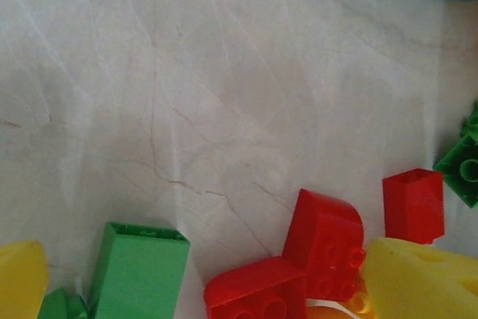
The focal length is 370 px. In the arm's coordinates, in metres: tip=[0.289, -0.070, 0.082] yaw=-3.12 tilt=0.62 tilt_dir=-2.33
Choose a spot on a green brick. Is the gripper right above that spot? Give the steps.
Green brick: pixel (137, 277)
Where the gripper would land: (133, 202)
Error right in the picture ~ -0.004 m
Error up in the picture ~ -0.025 m
Picture right, in the arm's axes = (cos(yaw), sin(yaw)) = (cos(-3.12), sin(-3.12)) = (-1.000, -0.022)
Picture up, in the arm's axes = (-sin(yaw), cos(yaw)) = (0.022, -1.000)
Move = error right * picture right + error up * picture up = -0.004 * (-1.000, -0.022) + (-0.025) * (0.022, -1.000) = (0.003, 0.025) m
Goal = tip + move = (0.289, -0.070) + (0.003, 0.025) = (0.292, -0.045) m
Distance to move = sqrt(0.003**2 + 0.025**2) = 0.025 m
Lined up (within 0.02 m)? 0.025 >= 0.02, so no
